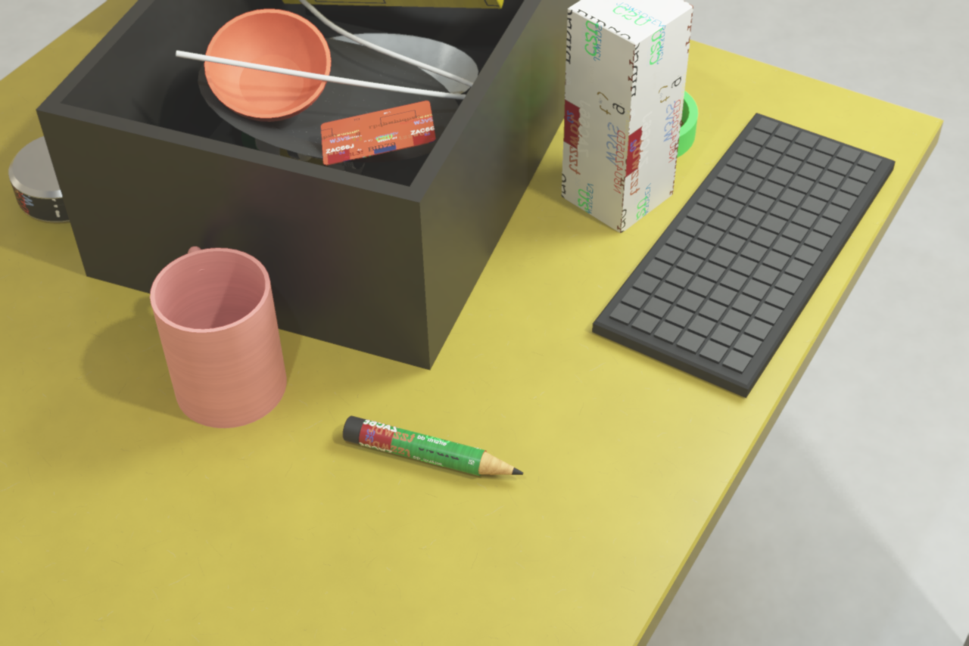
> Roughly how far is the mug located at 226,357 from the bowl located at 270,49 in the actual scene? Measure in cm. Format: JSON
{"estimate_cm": 29.0}
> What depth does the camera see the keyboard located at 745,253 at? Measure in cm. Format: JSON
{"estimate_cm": 114.0}
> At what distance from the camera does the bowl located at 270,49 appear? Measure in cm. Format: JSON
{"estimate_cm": 114.9}
